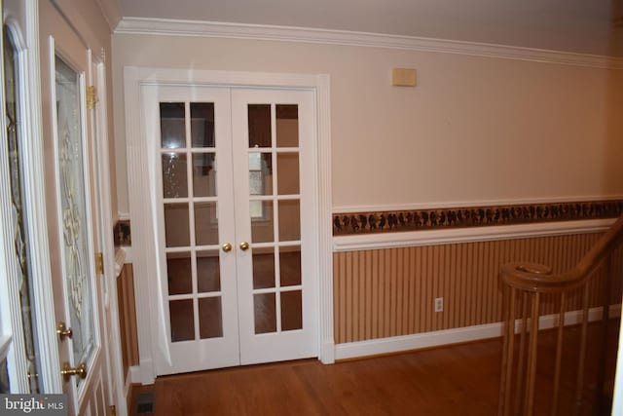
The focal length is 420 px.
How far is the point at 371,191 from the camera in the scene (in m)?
3.23

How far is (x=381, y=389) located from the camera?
9.41 ft

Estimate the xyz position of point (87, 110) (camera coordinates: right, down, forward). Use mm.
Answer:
(-995, -432, 1878)

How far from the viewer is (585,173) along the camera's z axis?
12.8 feet

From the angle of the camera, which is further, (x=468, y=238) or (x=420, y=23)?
(x=468, y=238)

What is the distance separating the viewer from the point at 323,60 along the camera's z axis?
10.0 ft

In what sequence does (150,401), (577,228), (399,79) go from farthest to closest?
(577,228), (399,79), (150,401)

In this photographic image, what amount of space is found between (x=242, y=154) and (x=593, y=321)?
3550mm

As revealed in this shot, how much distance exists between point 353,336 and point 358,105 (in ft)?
5.77

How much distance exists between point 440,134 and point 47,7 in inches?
108

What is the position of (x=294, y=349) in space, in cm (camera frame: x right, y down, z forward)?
(-13, 108, 324)

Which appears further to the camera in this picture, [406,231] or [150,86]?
[406,231]

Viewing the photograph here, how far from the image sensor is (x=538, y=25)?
2.95 meters

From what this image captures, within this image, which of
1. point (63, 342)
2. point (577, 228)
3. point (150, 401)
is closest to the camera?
point (63, 342)

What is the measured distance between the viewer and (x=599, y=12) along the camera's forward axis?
107 inches

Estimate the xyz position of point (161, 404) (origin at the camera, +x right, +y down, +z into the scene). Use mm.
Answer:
(-948, 1240, 2670)

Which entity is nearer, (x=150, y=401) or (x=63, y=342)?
(x=63, y=342)

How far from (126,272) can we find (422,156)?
2.33 meters

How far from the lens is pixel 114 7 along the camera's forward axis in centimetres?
240

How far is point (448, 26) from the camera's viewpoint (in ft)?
9.62

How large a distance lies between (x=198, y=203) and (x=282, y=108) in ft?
2.97

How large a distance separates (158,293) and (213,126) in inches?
48.2

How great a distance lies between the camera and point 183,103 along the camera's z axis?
2871mm
